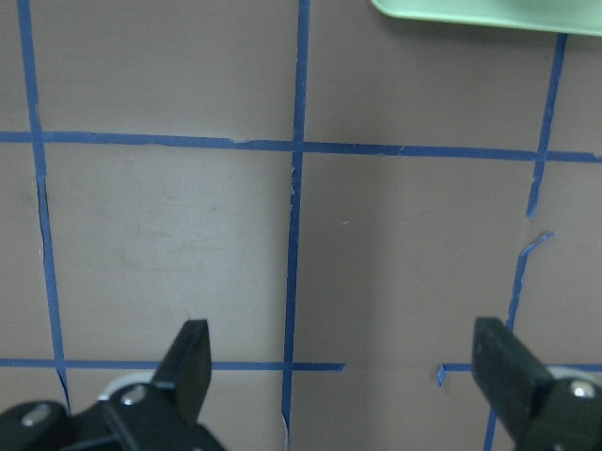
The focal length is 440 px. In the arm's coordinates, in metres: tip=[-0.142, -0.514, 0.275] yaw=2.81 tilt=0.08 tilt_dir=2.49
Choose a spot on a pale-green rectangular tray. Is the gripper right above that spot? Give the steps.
Pale-green rectangular tray: pixel (565, 16)
Going straight down, the gripper lands at: (306, 199)
Offset right in the picture ≈ 0.239 m
Offset up in the picture ≈ 0.163 m
Picture right, in the arm's axes = (cos(yaw), sin(yaw)) = (cos(2.81), sin(2.81)) = (-0.946, 0.326)
Picture up, in the arm's axes = (-sin(yaw), cos(yaw)) = (-0.326, -0.946)
Move = offset right × picture right + offset up × picture up = 0.239 × (-0.946, 0.326) + 0.163 × (-0.326, -0.946) = (-0.279, -0.076) m
New position = tip + move = (-0.142, -0.514) + (-0.279, -0.076) = (-0.421, -0.590) m
Distance to move = √((-0.279)² + (-0.076)²) = 0.289 m
Lined up (within 0.02 m)? 0.289 ≥ 0.02, so no
